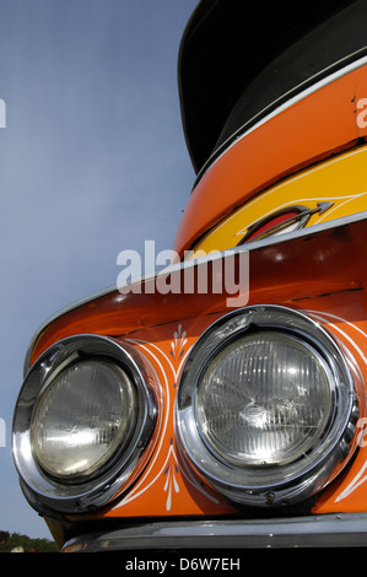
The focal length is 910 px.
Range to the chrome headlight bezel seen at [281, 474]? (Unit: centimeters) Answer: Close to 109.4 cm.
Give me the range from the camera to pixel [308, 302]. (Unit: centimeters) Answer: 123.4 cm or so.
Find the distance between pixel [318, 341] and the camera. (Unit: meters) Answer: It's 1.132 m away.
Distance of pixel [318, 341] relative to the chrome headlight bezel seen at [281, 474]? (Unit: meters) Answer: They're about 0.170 m apart.
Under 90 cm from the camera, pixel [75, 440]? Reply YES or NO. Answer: NO
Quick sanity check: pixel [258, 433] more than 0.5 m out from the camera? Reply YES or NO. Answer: YES
